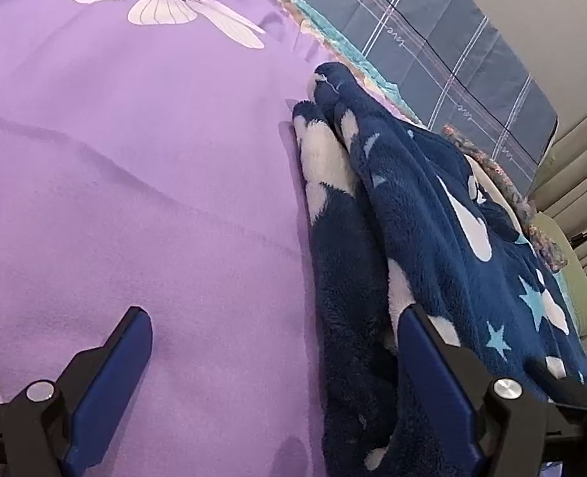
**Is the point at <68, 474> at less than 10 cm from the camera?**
Yep.

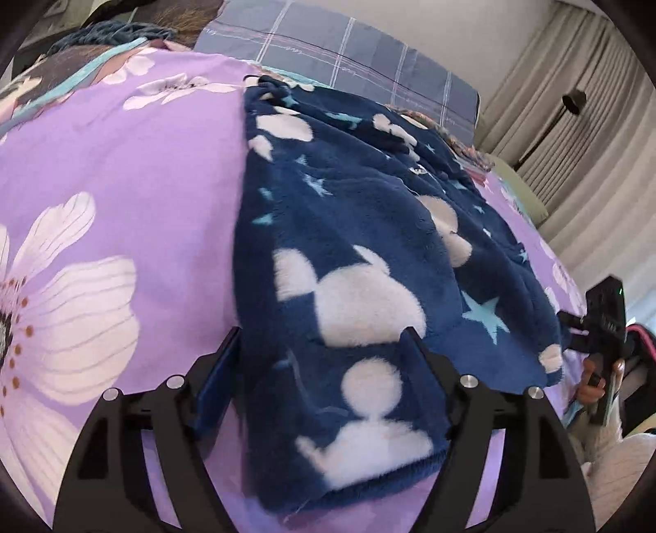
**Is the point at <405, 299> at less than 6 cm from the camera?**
Nope.

